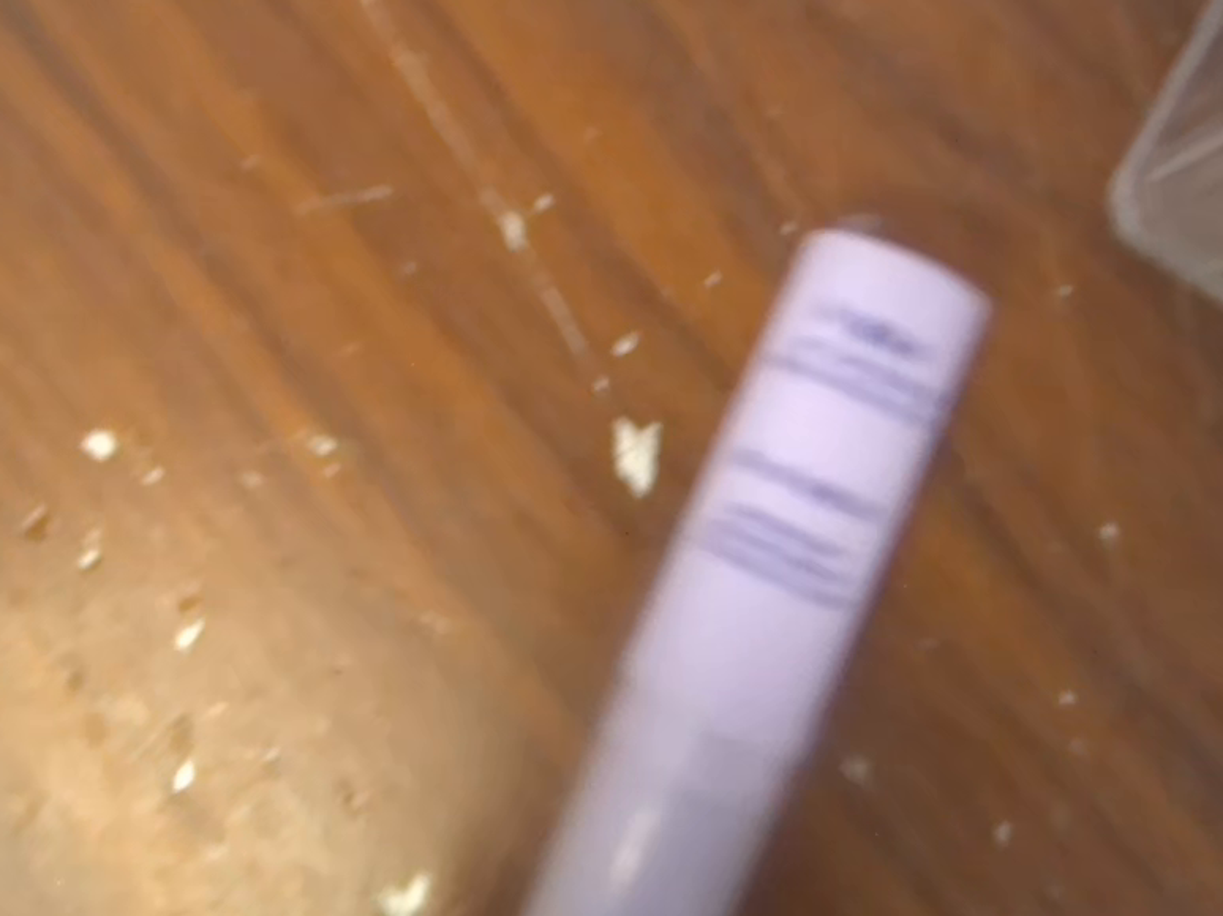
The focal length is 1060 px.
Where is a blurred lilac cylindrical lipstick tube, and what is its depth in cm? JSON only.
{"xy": [790, 591], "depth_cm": 10.3}
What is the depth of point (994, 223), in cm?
11.3
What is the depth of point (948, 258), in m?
0.113
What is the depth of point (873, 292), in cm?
10.4
